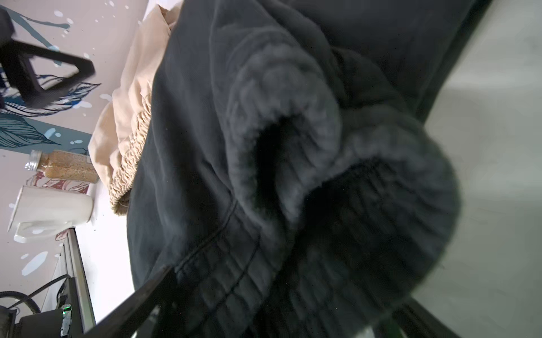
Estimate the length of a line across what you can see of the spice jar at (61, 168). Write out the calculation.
Actual size ≈ 5.7 cm
Opposite edges: (60, 178), (64, 151)
Size in pixels = √((64 - 60)² + (178 - 151)²) = 27 px
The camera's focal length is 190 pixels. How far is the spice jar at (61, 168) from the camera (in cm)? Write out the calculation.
Distance = focal length × actual size / size in pixels = 190 × 5.7 / 27 = 40.1 cm
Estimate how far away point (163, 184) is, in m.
0.127
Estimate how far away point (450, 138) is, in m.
0.088
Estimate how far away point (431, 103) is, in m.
0.094
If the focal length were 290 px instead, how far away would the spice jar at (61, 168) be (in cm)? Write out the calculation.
Distance = focal length × actual size / size in pixels = 290 × 5.7 / 27 = 61.2 cm
